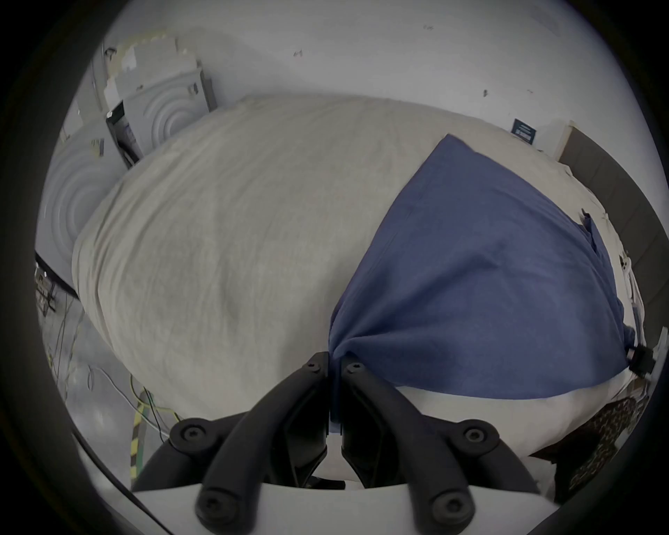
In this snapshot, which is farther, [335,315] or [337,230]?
[337,230]

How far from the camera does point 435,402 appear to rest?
0.104 metres

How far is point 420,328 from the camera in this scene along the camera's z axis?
0.421 feet

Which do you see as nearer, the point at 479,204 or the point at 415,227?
the point at 415,227

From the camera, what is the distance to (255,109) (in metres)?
0.534

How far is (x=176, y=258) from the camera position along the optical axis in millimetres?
168

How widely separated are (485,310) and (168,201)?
0.428 meters

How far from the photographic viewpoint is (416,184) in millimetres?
221

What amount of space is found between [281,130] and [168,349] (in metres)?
0.426

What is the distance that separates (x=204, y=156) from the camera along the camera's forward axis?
0.306 meters

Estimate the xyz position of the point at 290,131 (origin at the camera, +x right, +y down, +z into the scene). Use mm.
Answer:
(-91, -276, 332)

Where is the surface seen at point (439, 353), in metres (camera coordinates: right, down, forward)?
(0.072, 0.059, 0.117)

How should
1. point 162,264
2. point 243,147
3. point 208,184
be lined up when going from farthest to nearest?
point 243,147 > point 208,184 > point 162,264

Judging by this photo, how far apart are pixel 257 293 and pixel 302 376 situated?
0.286 ft

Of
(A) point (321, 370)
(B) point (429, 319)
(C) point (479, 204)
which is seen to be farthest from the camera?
(C) point (479, 204)

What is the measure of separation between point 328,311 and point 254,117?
2.035 ft

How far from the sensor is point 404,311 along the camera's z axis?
0.136m

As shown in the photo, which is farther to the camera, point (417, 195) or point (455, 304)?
point (417, 195)

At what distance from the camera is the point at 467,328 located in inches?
4.99

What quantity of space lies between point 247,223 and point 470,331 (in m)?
0.228

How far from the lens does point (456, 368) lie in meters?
0.110

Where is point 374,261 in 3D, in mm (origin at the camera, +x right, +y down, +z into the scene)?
(31, -5, 158)

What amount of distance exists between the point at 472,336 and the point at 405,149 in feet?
0.972
